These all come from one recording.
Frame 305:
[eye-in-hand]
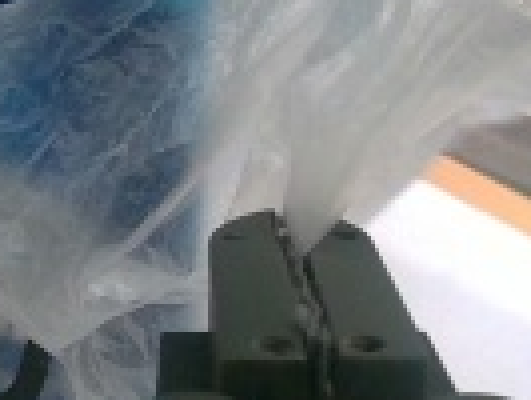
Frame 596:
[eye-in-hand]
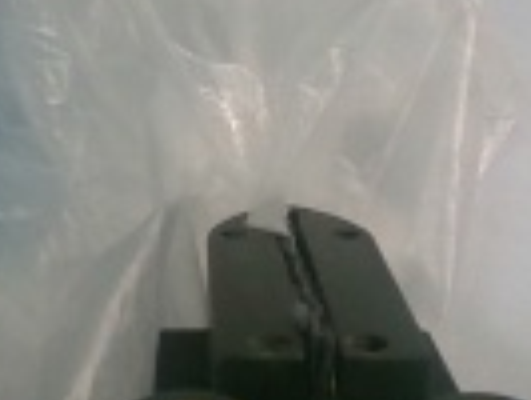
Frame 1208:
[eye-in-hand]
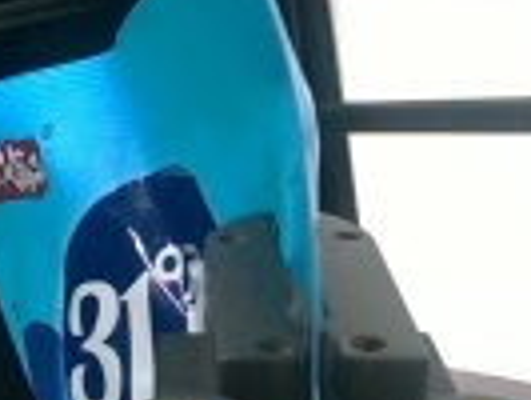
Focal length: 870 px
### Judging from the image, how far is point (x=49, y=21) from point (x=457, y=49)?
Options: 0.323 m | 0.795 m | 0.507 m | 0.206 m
0.795 m

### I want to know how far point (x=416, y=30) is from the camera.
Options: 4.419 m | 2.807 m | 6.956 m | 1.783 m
1.783 m

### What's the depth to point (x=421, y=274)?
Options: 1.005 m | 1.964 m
1.964 m

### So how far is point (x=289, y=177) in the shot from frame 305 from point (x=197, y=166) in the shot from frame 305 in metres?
0.014 m

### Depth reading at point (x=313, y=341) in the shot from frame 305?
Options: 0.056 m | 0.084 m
0.084 m

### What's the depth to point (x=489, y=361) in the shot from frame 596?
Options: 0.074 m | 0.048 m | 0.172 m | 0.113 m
0.113 m

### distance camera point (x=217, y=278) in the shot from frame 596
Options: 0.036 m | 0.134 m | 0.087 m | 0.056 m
0.087 m

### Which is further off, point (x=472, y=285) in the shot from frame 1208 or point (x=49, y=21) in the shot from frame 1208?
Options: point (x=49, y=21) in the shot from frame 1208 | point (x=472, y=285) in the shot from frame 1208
point (x=472, y=285) in the shot from frame 1208

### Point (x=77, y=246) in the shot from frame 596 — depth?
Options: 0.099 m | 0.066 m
0.099 m

